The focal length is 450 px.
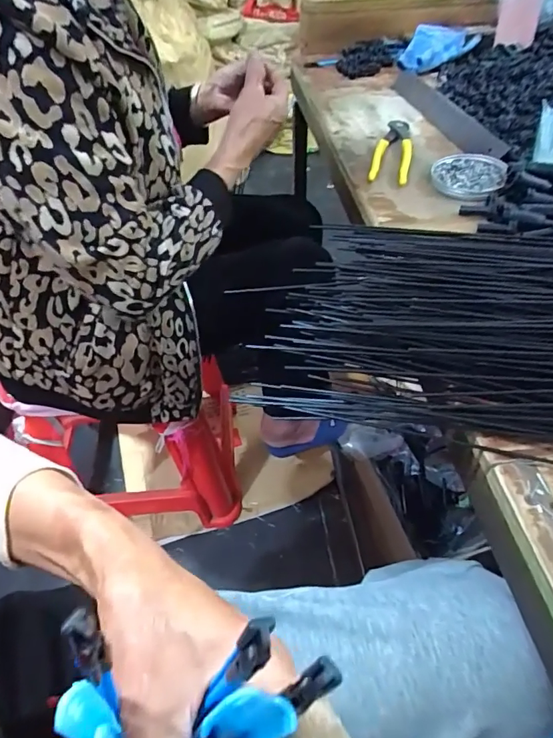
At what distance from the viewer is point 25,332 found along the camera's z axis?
572 millimetres

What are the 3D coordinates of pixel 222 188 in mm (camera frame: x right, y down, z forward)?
(-67, -224, 558)

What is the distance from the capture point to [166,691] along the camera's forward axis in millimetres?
172

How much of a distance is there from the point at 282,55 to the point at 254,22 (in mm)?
160

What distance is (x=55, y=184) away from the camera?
16.27 inches

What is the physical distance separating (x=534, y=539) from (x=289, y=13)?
6.895ft

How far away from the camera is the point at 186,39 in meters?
1.602

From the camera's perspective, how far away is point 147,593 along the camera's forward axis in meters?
0.199

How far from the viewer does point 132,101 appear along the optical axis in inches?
18.58

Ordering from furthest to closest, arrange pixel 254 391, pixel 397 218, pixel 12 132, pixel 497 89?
pixel 254 391, pixel 497 89, pixel 397 218, pixel 12 132

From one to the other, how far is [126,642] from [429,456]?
0.818 meters

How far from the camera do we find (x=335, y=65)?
839 millimetres

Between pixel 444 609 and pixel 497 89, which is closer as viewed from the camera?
pixel 444 609

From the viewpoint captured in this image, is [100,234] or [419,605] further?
[100,234]

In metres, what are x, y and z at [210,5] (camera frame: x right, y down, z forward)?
(-0.257, -1.403, 1.739)

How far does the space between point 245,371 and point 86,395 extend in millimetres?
628

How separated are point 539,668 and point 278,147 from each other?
2162mm

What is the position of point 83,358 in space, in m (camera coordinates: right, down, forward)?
(-0.255, -0.014, 0.594)

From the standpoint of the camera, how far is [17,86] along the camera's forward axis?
0.368 meters

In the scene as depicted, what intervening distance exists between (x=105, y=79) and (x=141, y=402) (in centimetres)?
41.1

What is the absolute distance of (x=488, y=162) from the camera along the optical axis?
561mm

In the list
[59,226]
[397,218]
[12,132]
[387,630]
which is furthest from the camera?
[397,218]
